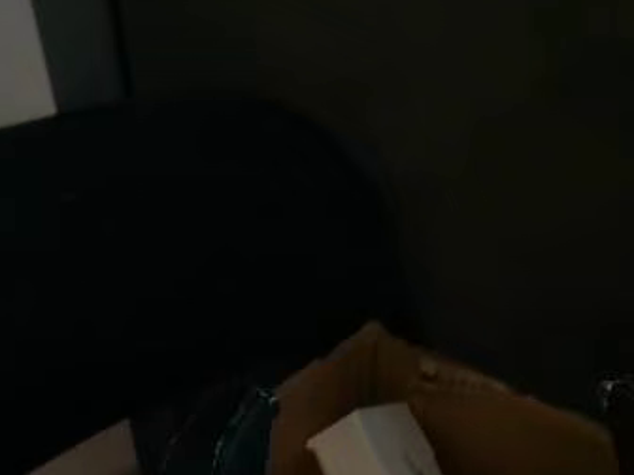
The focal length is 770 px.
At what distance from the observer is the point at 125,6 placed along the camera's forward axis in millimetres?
582

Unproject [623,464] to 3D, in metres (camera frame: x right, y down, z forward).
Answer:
(0.041, 0.030, 0.099)

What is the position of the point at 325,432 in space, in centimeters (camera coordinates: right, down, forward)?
(0.6, 12.9, 50.5)

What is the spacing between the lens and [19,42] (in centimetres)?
46.6

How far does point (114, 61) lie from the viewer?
0.590 meters

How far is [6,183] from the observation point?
462 mm

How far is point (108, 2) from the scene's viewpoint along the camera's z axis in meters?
0.579

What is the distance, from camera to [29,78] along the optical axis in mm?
478

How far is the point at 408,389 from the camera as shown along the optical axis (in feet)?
1.762

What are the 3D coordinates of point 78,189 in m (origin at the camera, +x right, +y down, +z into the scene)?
(-0.141, -0.028, 0.479)

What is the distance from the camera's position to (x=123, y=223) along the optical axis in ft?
1.589

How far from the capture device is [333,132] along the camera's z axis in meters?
0.609
